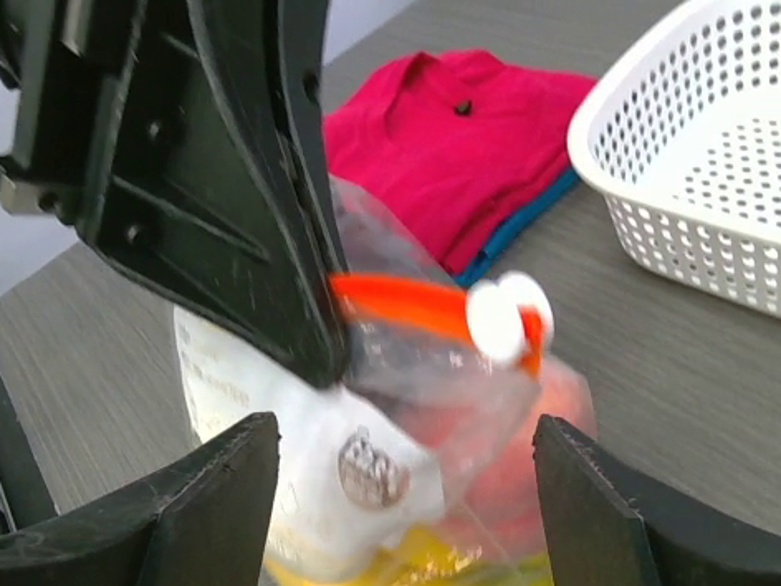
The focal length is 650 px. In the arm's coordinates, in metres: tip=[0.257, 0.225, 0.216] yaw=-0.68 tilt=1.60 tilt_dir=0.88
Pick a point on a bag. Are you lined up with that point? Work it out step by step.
Bag: at (406, 548)
Going straight down, the gripper lands at: (413, 455)
Error right in the picture: about -0.019 m
Error up in the picture: about 0.005 m, ignoring height (the point only appears below the landing spot because of the viewpoint)
Picture right, in the arm's axes = (cos(yaw), sin(yaw)) = (cos(-0.68), sin(-0.68)) = (0.778, -0.629)
Picture up, in the arm's axes = (-sin(yaw), cos(yaw)) = (0.629, 0.778)
Move = error right * picture right + error up * picture up = -0.019 * (0.778, -0.629) + 0.005 * (0.629, 0.778) = (-0.012, 0.016) m
New position = tip + move = (0.257, 0.225) + (-0.012, 0.016) = (0.245, 0.241) m
Length of the move = sqrt((-0.012)^2 + 0.016^2) = 0.02000 m
Lined up (within 0.02 m)? 0.02000 >= 0.02, so no
